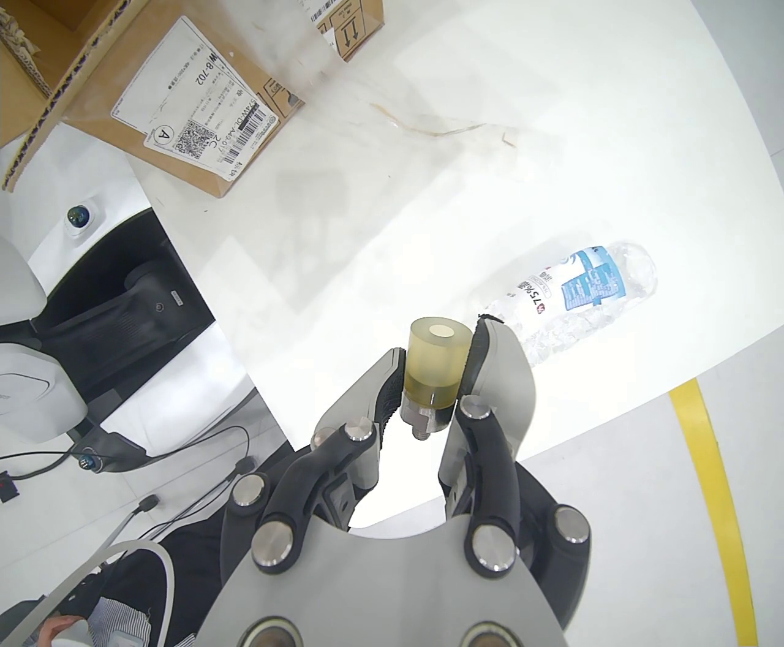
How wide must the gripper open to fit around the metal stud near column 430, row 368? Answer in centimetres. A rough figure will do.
Roughly 2 cm.
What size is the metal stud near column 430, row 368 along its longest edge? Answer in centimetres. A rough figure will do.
About 5 cm, I think.
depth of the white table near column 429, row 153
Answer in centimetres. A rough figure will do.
Around 29 cm.
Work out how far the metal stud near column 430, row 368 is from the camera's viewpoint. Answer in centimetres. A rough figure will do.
The depth is 11 cm.
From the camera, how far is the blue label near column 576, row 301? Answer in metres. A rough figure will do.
Roughly 0.25 m from the viewpoint.
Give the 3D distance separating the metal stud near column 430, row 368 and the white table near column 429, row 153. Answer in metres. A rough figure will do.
Close to 0.27 m.
